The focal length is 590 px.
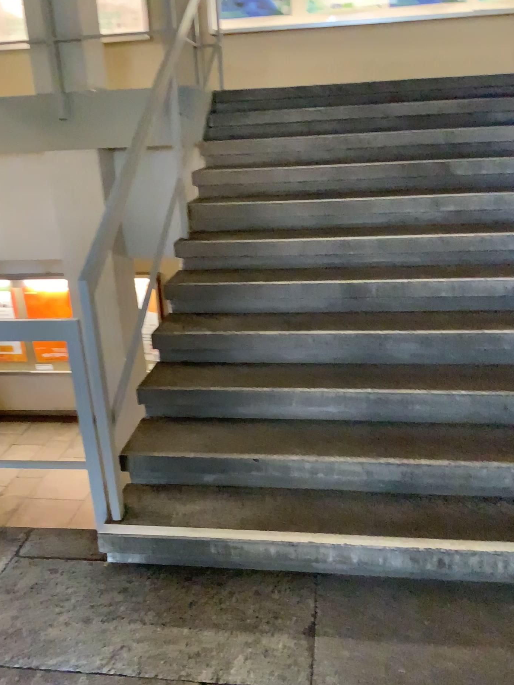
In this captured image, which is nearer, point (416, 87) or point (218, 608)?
point (218, 608)

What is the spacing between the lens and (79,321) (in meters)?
2.03

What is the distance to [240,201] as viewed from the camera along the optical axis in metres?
3.49

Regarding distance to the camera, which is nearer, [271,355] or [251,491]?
[251,491]

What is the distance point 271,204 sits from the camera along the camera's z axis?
3454mm

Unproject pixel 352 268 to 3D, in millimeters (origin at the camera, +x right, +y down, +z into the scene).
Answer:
(500, -388, 3117)

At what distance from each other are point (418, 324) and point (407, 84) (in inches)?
87.3

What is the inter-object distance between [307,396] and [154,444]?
68 centimetres

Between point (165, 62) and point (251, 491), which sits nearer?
point (251, 491)

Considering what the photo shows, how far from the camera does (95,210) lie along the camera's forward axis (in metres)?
4.11

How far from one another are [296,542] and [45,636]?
89 centimetres

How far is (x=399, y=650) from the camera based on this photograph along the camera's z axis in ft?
6.06

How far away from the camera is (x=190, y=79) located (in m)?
3.82

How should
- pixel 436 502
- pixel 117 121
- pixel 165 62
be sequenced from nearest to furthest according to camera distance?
pixel 436 502
pixel 165 62
pixel 117 121

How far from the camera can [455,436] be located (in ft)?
7.88

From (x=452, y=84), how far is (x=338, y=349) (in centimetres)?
244

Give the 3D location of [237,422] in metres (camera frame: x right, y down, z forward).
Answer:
(-0.08, 0.35, 2.60)

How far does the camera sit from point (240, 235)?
337 cm

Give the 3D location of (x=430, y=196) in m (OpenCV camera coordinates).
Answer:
(0.98, -0.83, 3.35)

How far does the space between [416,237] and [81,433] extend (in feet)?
6.69

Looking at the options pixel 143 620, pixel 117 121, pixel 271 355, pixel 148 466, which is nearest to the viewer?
pixel 143 620

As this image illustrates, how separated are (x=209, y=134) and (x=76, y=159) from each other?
0.98 metres

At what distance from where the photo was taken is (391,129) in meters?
3.81
